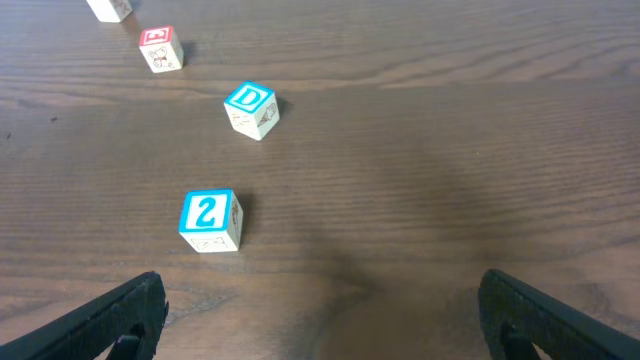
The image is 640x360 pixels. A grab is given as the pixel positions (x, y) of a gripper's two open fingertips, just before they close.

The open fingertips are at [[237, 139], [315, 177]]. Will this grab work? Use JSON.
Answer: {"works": false, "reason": "slips"}

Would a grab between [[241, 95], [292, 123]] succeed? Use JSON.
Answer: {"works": true}

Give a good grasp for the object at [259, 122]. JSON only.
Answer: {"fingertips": [[244, 141], [281, 104]]}

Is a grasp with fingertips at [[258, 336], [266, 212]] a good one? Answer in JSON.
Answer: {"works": false, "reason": "misses"}

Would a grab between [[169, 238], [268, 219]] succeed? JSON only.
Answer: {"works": true}

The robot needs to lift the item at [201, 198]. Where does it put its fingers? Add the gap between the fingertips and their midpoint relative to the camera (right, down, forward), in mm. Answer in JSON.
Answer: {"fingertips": [[168, 249], [266, 206]], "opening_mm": 69, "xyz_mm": [-66, 33, 217]}

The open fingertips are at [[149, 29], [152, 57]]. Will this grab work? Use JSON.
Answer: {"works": false, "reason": "finger_hits_object"}

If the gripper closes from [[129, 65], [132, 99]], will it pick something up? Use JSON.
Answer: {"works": false, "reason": "misses"}

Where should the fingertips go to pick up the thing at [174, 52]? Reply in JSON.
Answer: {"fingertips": [[140, 60], [192, 52]]}

